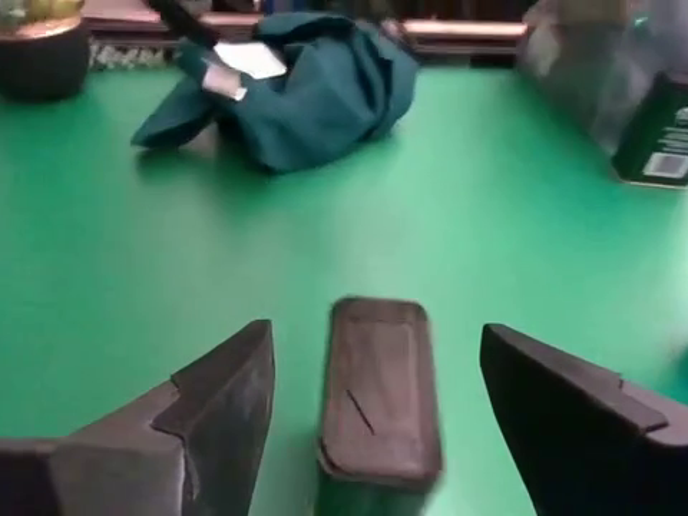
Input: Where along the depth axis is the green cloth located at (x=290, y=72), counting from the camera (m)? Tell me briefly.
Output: Somewhere near 0.376 meters.
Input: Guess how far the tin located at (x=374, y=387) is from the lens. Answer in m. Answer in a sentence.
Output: It's 0.125 meters away.
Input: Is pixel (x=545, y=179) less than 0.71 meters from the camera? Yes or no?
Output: Yes.
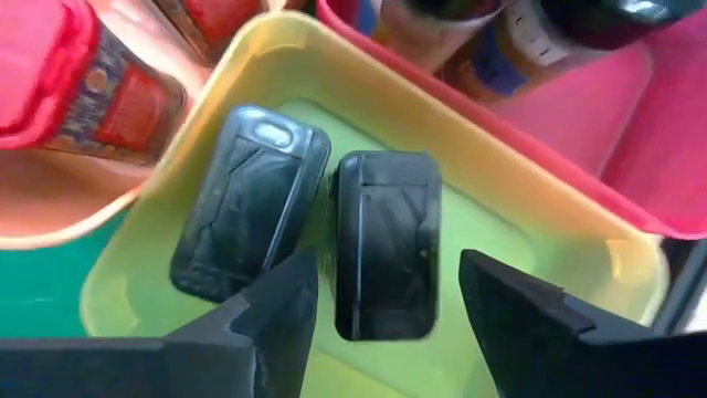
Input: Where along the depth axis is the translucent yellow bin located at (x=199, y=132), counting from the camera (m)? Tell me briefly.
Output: Somewhere near 0.118 meters.
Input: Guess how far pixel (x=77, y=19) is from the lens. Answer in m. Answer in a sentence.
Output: It's 0.095 meters away.
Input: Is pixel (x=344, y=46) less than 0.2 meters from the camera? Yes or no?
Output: Yes.
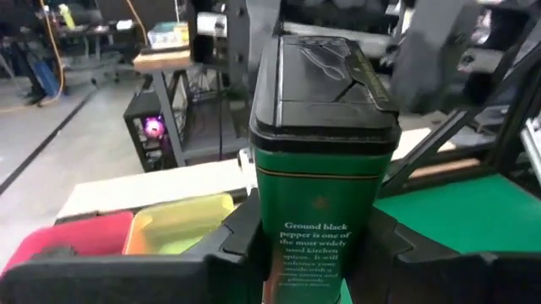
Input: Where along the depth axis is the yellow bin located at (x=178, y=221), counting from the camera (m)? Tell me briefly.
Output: Somewhere near 0.381 meters.
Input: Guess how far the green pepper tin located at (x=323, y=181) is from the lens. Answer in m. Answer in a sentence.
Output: It's 0.059 meters away.
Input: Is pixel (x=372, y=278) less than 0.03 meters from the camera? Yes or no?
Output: No.
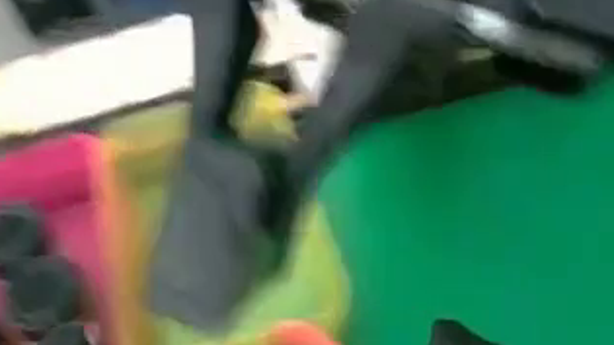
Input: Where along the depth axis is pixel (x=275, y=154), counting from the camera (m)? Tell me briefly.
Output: Somewhere near 0.187 meters.
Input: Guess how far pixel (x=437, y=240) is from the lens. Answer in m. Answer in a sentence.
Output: It's 0.425 meters away.
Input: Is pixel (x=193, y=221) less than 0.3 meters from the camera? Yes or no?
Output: Yes.
